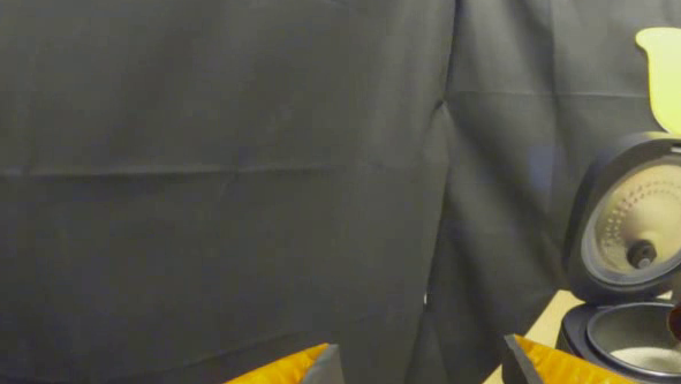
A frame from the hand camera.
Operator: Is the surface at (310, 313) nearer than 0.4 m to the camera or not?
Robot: No
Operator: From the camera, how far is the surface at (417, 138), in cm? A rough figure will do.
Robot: That's 93 cm.
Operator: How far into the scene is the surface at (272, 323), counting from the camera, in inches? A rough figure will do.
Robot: 27 in.
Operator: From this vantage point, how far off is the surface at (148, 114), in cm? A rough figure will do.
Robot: About 51 cm.
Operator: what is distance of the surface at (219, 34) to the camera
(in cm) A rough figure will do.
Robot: Roughly 57 cm.
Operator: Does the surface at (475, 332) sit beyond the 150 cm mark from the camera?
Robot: No
